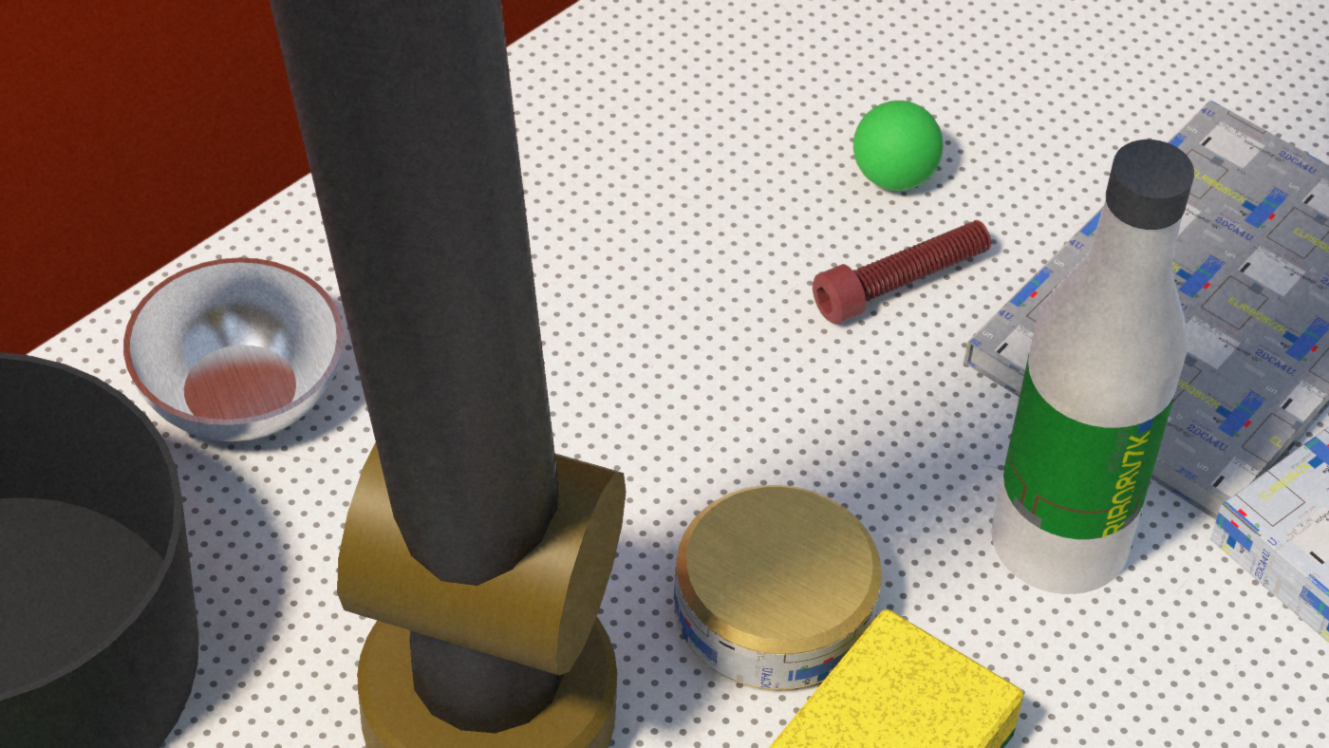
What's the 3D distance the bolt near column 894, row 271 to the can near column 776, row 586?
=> 0.20 m
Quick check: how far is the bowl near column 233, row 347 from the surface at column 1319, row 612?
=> 0.49 m
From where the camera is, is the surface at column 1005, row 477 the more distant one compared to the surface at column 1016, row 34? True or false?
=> false
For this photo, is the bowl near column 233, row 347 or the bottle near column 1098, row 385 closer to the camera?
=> the bottle
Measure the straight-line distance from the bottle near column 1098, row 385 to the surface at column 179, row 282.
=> 0.41 m
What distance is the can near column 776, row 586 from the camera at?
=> 1.12 m
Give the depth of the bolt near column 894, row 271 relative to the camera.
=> 1.25 m
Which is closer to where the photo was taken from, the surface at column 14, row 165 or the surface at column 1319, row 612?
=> the surface at column 1319, row 612
